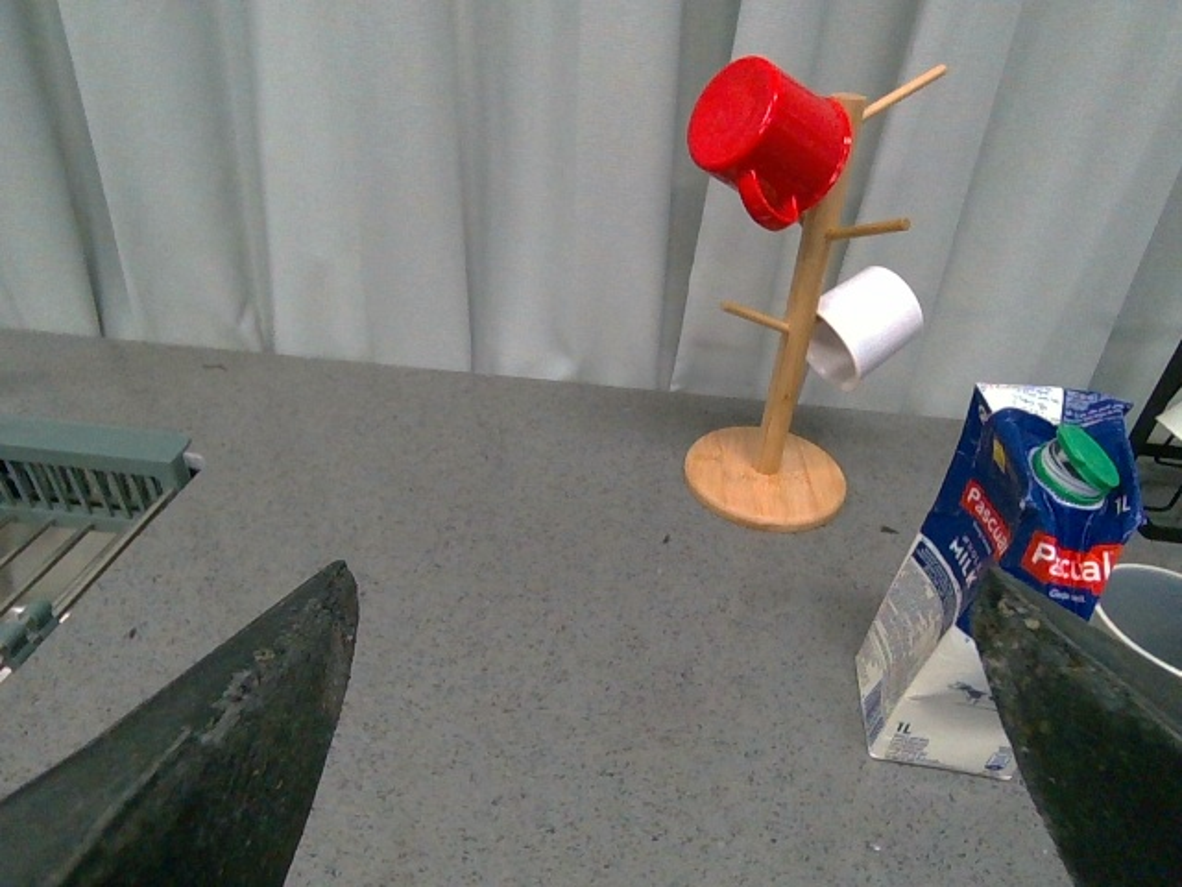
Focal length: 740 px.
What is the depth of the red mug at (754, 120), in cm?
42.7
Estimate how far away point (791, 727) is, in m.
0.416
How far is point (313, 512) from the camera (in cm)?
55.0
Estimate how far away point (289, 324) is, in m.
0.739
